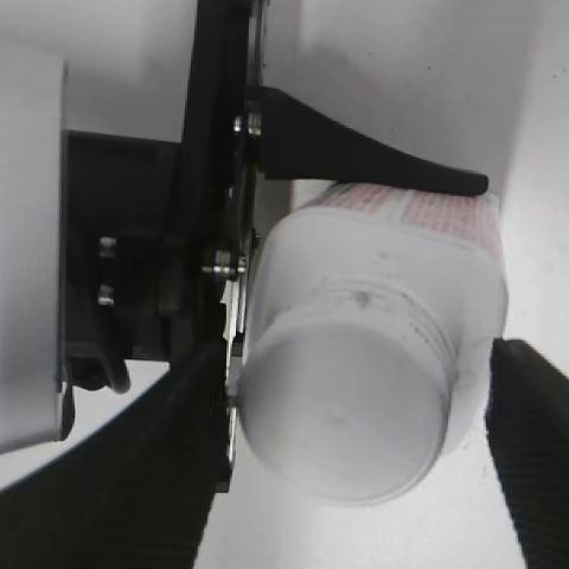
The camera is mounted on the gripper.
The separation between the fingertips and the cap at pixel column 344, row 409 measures 2.1 centimetres.
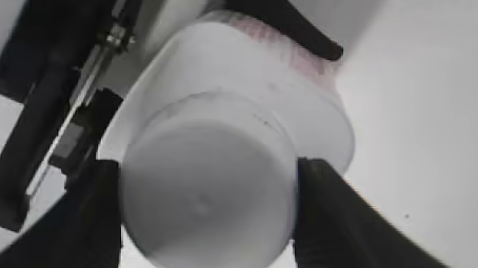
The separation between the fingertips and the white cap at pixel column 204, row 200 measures 1.6 centimetres.
